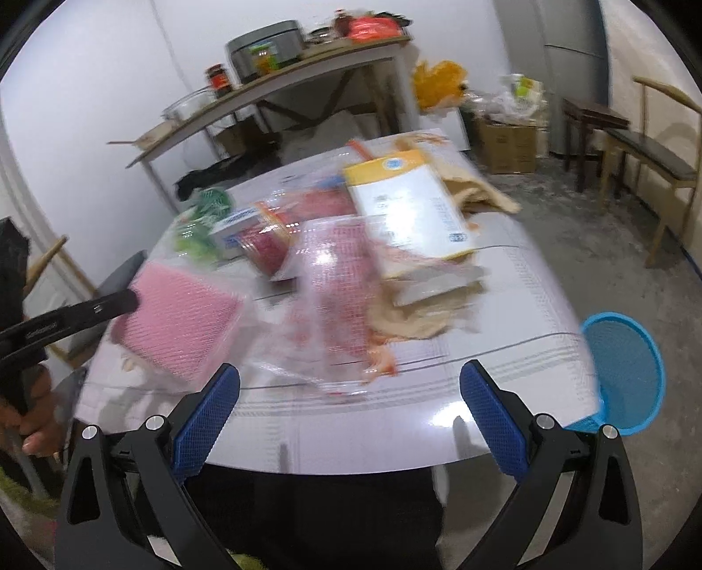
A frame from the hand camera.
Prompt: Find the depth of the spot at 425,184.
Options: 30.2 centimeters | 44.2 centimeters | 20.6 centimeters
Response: 20.6 centimeters

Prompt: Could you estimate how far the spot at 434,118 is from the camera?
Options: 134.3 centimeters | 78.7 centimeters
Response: 134.3 centimeters

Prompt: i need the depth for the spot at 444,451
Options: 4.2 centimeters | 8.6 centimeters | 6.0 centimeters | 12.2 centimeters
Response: 12.2 centimeters

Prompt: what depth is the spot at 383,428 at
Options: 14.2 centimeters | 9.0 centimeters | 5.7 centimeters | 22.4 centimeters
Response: 14.2 centimeters

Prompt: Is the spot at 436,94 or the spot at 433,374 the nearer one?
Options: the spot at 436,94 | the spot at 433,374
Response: the spot at 433,374

